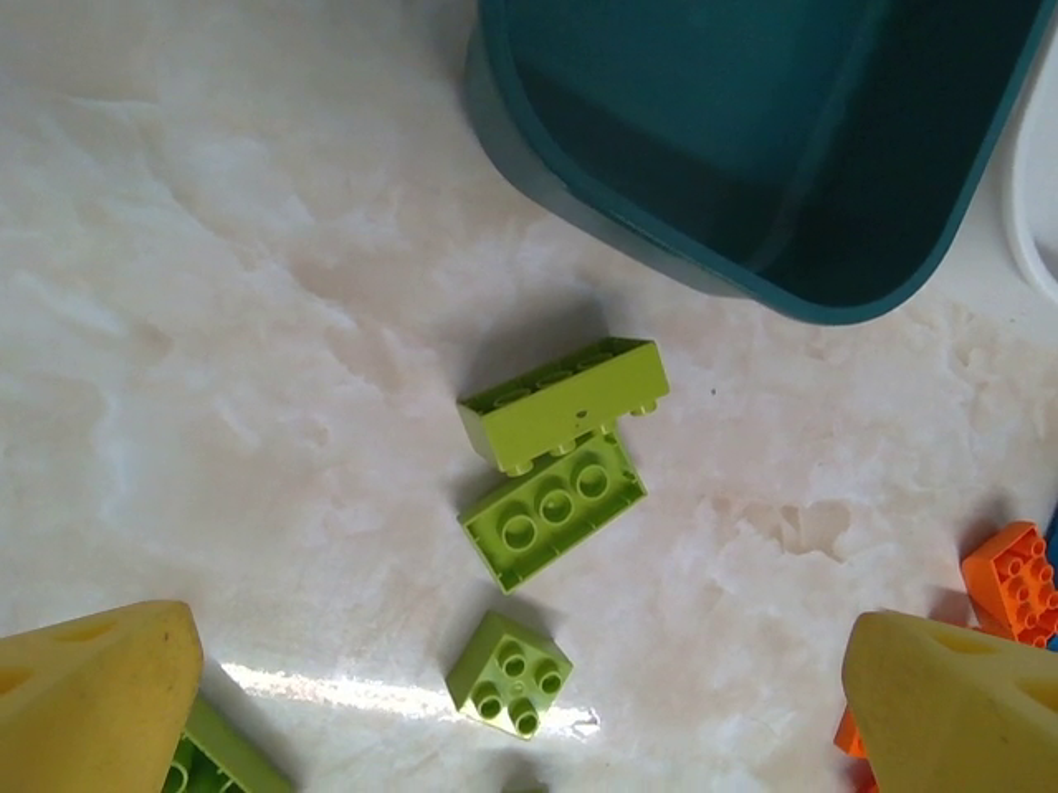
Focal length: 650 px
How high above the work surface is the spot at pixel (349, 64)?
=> about 0 cm
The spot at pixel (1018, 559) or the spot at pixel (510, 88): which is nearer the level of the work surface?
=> the spot at pixel (1018, 559)
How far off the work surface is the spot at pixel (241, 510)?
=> about 0 cm
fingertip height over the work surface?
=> about 14 cm
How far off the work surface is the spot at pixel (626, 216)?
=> about 7 cm
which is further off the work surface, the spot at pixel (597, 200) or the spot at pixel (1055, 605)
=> the spot at pixel (597, 200)
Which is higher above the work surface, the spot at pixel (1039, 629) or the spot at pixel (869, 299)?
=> the spot at pixel (869, 299)
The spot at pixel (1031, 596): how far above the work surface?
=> about 2 cm
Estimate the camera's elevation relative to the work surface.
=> about 22 cm
